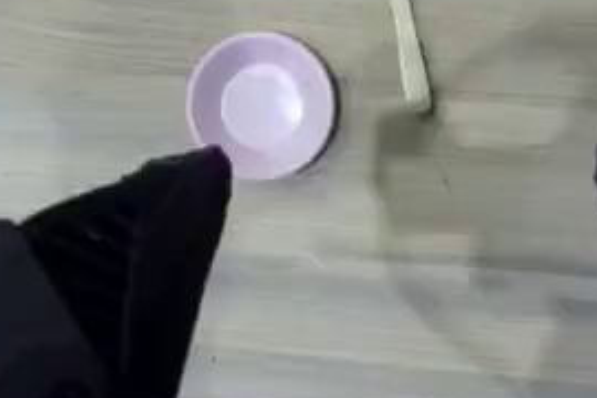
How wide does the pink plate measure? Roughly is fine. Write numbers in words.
Eight centimetres

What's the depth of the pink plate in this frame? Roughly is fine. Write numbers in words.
Forty-three centimetres

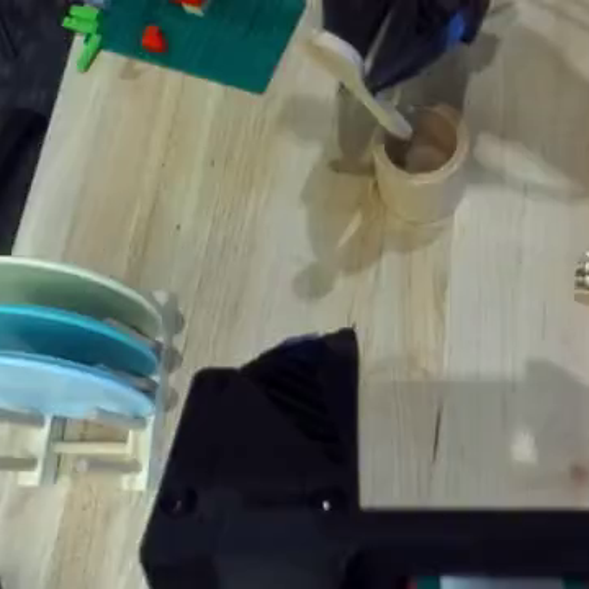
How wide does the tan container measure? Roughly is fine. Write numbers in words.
Five centimetres

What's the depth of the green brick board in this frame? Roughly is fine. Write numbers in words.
Forty-six centimetres

